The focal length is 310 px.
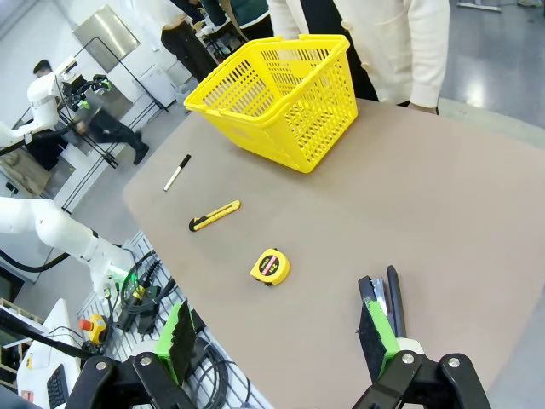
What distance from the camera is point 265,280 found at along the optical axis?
1.667 feet

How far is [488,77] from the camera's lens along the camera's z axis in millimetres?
1575

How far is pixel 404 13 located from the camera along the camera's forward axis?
515 millimetres

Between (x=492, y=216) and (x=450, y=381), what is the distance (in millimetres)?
416

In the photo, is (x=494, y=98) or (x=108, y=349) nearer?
(x=108, y=349)

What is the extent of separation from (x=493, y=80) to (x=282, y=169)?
1858 mm

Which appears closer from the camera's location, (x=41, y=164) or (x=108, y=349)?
(x=108, y=349)

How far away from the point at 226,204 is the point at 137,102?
410.5 centimetres

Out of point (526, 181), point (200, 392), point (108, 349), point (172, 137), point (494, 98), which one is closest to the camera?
point (526, 181)

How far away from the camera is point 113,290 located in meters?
0.920

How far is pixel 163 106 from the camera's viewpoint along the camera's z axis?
13.618 ft

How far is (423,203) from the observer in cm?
46.0

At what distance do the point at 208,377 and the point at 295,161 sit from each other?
51.9cm

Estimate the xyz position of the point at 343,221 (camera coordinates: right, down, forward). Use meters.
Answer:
(0.122, 0.017, 0.522)

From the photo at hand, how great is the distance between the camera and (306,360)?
0.417 metres

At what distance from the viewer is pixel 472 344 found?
0.311m

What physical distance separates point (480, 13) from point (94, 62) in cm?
452.5

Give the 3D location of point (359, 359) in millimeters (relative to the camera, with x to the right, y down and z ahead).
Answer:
(120, 202, 381)

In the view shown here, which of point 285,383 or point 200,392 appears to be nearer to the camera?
point 285,383

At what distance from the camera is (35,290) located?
11.747ft

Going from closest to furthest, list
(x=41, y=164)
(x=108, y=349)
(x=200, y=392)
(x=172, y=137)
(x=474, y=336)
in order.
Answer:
(x=474, y=336), (x=200, y=392), (x=108, y=349), (x=172, y=137), (x=41, y=164)

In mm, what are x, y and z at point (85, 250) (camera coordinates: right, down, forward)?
(-598, 122, 860)

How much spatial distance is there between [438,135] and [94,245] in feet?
3.268
